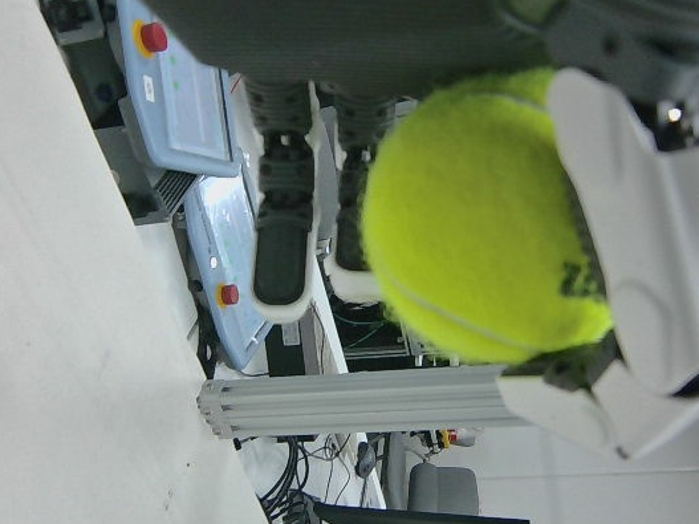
Tell me if the surface at (271,417) is nearer to the camera than 28 cm. Reply YES or NO.
=> NO
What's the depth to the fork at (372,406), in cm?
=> fork not found
